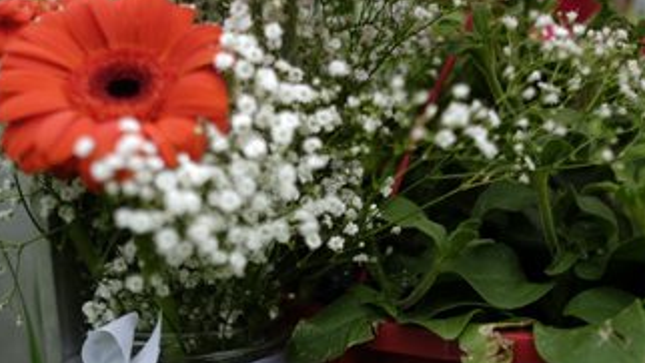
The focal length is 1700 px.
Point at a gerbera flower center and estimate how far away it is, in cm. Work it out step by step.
Location: (119, 85)
Edge pixels: (69, 89), (171, 81)
Size in the image = sqrt((171 - 69)^2 + (89 - 81)^2) = 102 px
True size: about 3.9 cm
Distance = focal length * true size / size in the image = 1700 * 3.9 / 102 = 65.0 cm
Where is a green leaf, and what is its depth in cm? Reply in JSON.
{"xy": [599, 343], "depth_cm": 70.0}
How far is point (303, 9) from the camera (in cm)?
73.9
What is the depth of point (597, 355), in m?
0.696
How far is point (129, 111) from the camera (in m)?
0.629
